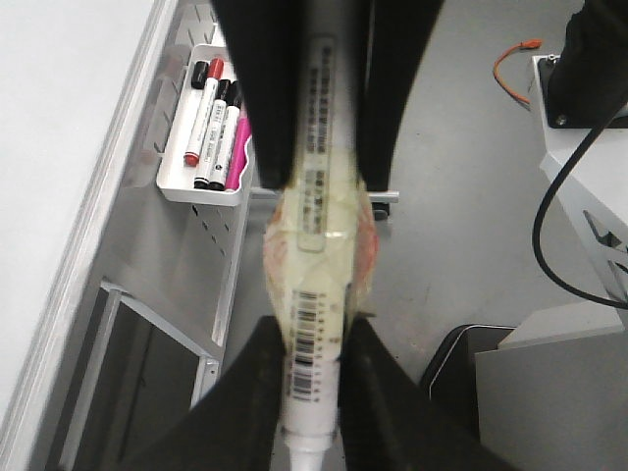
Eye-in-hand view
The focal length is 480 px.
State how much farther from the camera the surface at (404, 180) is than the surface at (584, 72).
With the surface at (584, 72) set to zero depth, the surface at (404, 180) sits at 87.5 centimetres.

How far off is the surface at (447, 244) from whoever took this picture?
The photo places the surface at (447, 244) at a depth of 116.3 centimetres.

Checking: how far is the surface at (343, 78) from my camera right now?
The scene depth at the surface at (343, 78) is 9.6 centimetres.

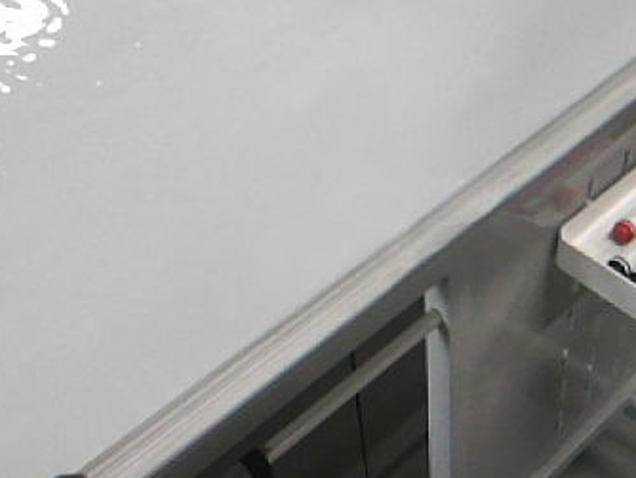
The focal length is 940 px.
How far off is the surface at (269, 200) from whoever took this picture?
The photo places the surface at (269, 200) at a depth of 38.7 centimetres.

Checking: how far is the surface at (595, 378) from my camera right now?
The scene depth at the surface at (595, 378) is 79.4 centimetres.

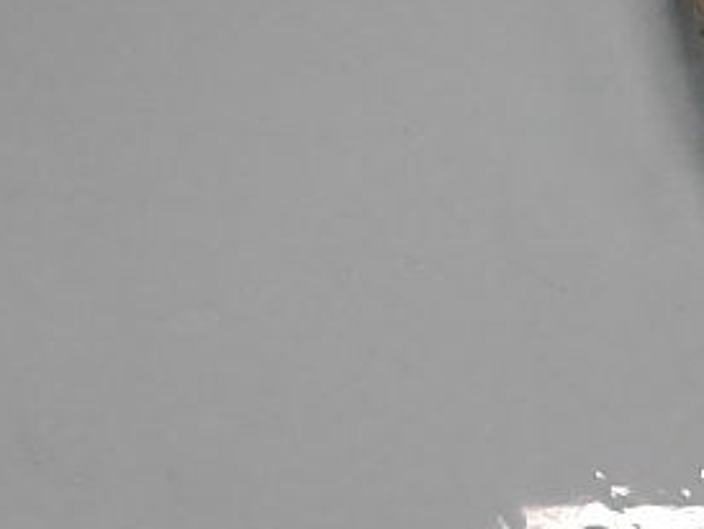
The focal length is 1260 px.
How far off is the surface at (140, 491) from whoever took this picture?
The photo places the surface at (140, 491) at a depth of 33.1 centimetres.

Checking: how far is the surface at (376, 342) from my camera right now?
The scene depth at the surface at (376, 342) is 33.7 centimetres.

